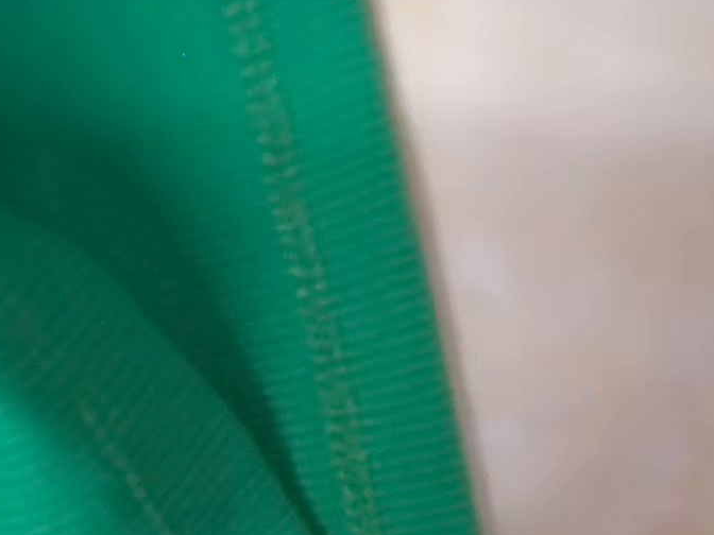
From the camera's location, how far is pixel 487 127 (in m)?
0.08

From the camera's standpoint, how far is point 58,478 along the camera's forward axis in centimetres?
8.0

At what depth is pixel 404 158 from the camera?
8.5 centimetres

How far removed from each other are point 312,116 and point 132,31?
0.02 meters

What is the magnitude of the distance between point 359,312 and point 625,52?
4.0 cm

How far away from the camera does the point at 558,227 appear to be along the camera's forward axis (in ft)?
0.27

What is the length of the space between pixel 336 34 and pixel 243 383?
4.0 centimetres

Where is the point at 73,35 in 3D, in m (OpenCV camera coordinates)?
(-0.033, -0.025, 0.088)

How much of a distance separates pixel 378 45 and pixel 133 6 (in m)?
0.03

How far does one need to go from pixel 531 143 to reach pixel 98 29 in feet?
0.17

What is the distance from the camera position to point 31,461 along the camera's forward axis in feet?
0.26

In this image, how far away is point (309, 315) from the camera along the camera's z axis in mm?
88

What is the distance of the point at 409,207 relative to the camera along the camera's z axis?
8.5cm

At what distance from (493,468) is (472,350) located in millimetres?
14

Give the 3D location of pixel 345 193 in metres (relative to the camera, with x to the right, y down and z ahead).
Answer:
(-0.001, -0.008, 0.086)

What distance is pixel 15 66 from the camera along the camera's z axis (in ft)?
0.29

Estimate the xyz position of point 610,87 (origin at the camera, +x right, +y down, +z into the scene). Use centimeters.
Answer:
(2.8, -1.8, 8.2)

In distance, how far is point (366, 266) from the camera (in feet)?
0.28
